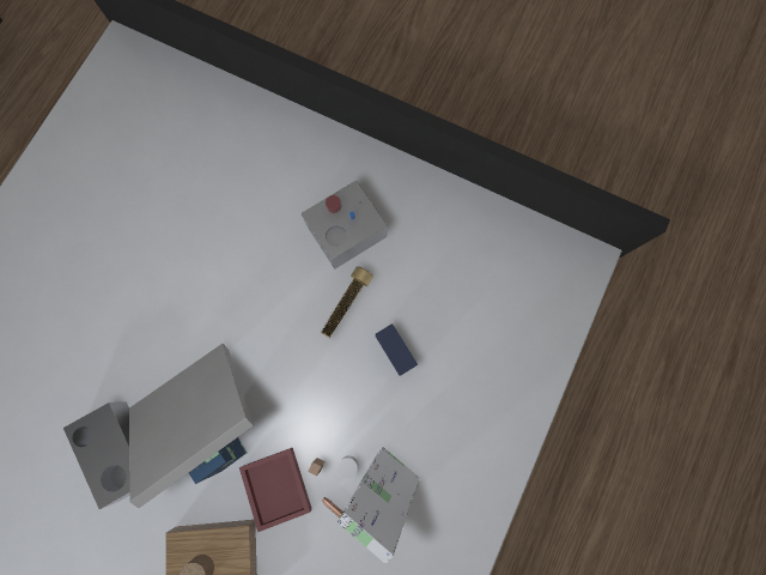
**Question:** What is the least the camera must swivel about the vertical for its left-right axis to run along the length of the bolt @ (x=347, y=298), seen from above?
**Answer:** 59°.

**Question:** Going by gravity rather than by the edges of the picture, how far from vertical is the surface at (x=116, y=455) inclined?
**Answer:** 90°.

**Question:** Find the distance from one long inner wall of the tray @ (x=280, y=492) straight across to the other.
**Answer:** 6.3 centimetres.

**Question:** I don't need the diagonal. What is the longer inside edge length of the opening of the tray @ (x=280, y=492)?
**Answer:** 7.8 centimetres.

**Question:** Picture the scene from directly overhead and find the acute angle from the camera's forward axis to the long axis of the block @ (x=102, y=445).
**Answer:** 31°.

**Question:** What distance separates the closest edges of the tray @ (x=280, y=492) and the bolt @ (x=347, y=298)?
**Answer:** 16.6 centimetres.

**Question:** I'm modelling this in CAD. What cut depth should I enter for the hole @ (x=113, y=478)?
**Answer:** 2.7 centimetres.

